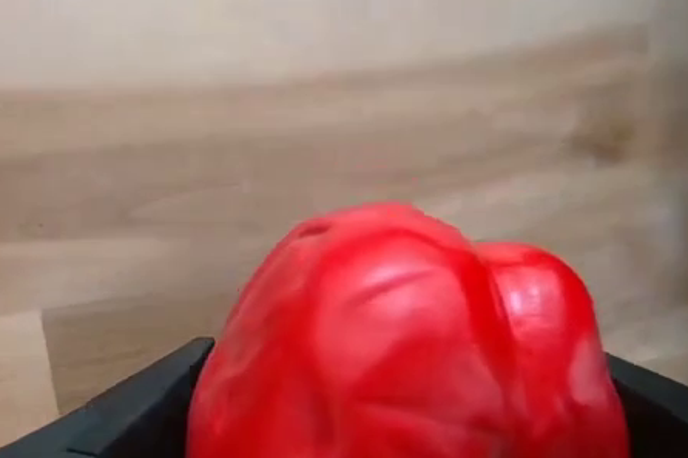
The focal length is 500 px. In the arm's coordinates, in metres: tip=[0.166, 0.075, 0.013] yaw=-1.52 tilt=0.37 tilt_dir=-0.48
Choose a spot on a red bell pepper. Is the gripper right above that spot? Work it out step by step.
Red bell pepper: at (408, 387)
Spot straight below the gripper: (394, 360)
Gap right in the image ~ -0.011 m (as if seen from straight overhead; perspective puts the point's pixel right of the landing spot)
Gap up in the image ~ 0.007 m (as if seen from straight overhead; perspective puts the point's pixel below the landing spot)
Image right, in the arm's axes = (cos(yaw), sin(yaw)) = (cos(-1.52), sin(-1.52)) = (0.051, -0.999)
Image up, in the arm's axes = (-sin(yaw), cos(yaw)) = (0.999, 0.051)
Move = gap right * image right + gap up * image up = -0.011 * (0.051, -0.999) + 0.007 * (0.999, 0.051) = (0.006, 0.011) m
New position = tip + move = (0.166, 0.075) + (0.006, 0.011) = (0.172, 0.086) m
Length of the move = sqrt(0.006**2 + 0.011**2) = 0.013 m
Lined up (within 0.02 m)? 0.013 < 0.02, so yes
